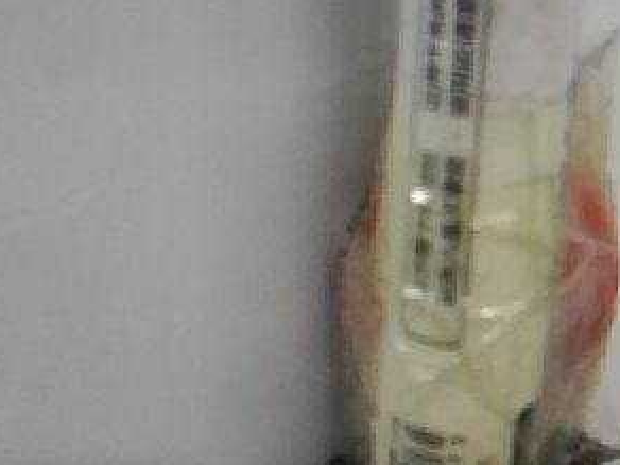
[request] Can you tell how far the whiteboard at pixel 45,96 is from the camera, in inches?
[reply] 4.1
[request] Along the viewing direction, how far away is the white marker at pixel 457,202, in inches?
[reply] 3.3
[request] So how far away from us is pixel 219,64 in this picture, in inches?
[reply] 4.0
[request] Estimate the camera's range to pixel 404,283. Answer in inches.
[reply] 3.4
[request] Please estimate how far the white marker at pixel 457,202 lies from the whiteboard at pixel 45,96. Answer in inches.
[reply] 1.7
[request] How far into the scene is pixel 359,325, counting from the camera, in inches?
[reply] 3.8
